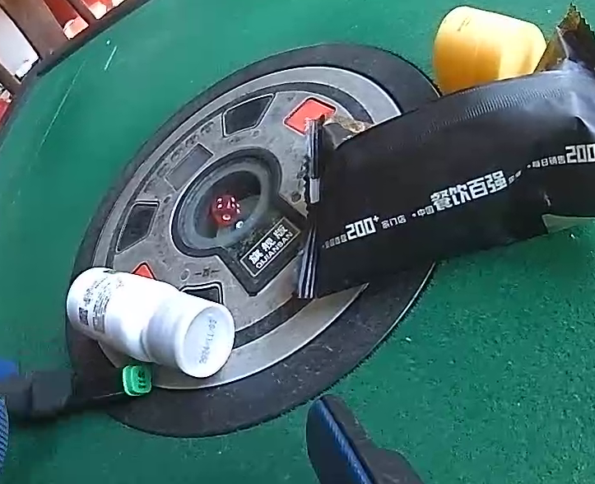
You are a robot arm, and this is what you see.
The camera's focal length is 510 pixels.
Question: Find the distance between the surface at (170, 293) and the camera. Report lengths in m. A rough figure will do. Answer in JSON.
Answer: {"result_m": 0.19}

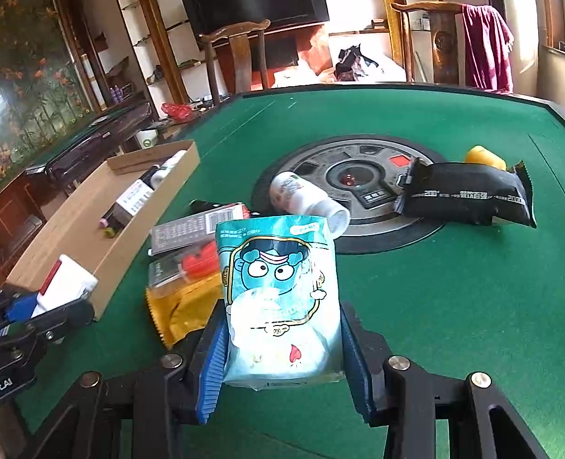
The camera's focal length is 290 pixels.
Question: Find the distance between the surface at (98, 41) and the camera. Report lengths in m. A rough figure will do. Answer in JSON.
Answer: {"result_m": 2.37}

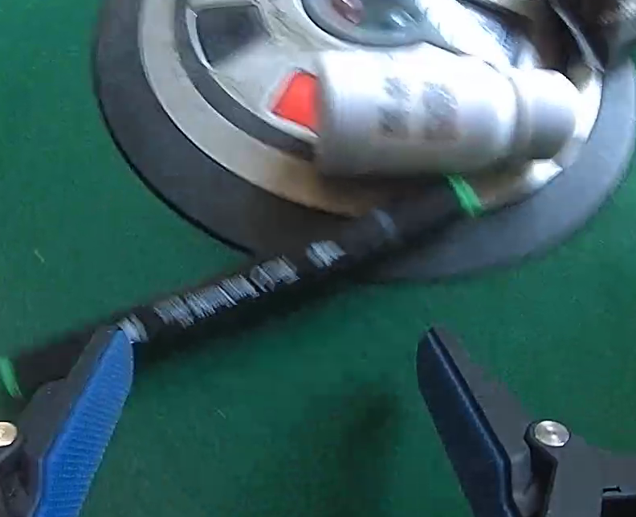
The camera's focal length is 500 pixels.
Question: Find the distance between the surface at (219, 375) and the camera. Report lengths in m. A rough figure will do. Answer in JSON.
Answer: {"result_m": 0.14}

